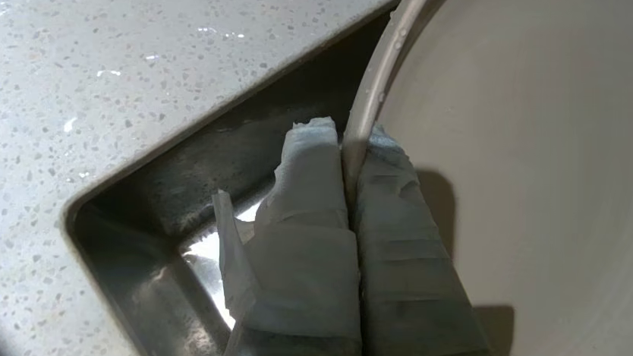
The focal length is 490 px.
How far does pixel 272,74 lie from the point of view of this shot?
Options: 0.289 meters | 0.175 meters | 0.106 meters
0.289 meters
Estimate how far from the lens pixel 24,140 is.
Options: 0.260 meters | 0.376 meters
0.260 meters
Please give distance of pixel 7,231 from pixel 272,74.
Options: 0.235 meters | 0.167 meters | 0.084 meters | 0.118 meters
0.167 meters
Estimate the camera's range to pixel 314,17.
Options: 0.298 meters | 0.427 meters
0.298 meters
Checking: how far is pixel 314,17 from pixel 13,238?
Options: 0.297 meters | 0.209 meters
0.209 meters
What distance is pixel 7,231 from the camera at?
Options: 0.249 meters | 0.369 meters | 0.168 meters
0.249 meters
